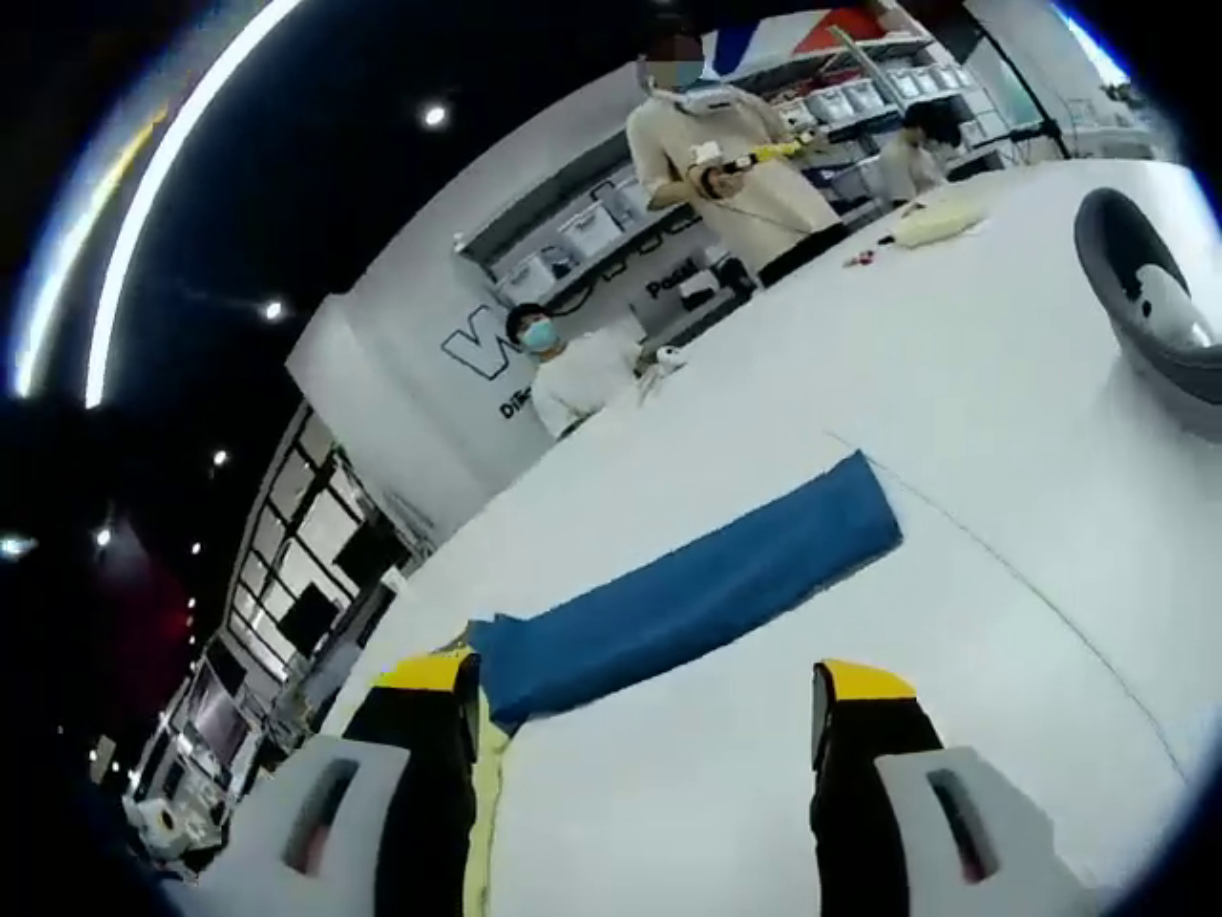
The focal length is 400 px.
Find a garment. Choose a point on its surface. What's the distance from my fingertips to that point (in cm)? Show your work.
Where the fingertips would meet: pixel (666, 641), depth ≈ 12.8 cm
Garment: pixel (579, 381), depth ≈ 160.1 cm
Ahead = object depth − fingertip depth = 160.1 − 12.8 = 147.3 cm
Right of the fingertips ≈ -23.1 cm
Down from the fingertips ≈ -44.6 cm
Straight-line distance = √(ahead² + right² + down²) = √(147.3² + (-23.1)² + (-44.6)²) = 155.6 cm
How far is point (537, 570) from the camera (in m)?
0.475
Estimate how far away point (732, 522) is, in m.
0.282
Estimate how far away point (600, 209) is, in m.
1.832
